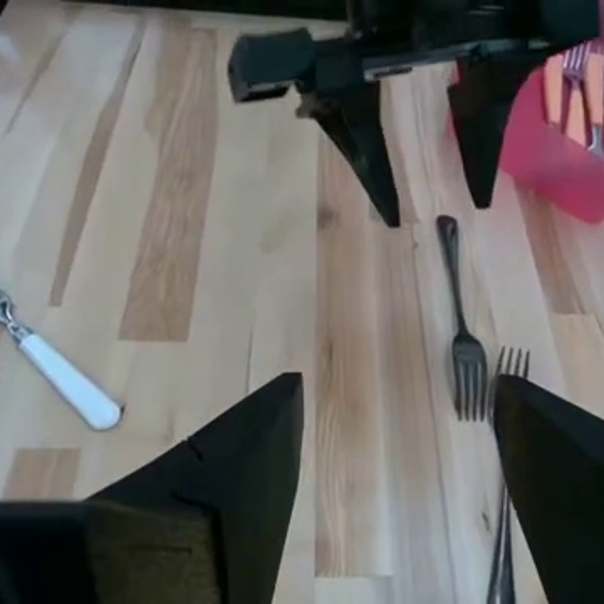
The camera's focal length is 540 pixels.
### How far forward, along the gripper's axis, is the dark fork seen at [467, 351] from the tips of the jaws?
9.6 in

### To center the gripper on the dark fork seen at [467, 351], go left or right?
right

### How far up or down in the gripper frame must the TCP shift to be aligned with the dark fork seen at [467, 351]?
down: 4.1 in

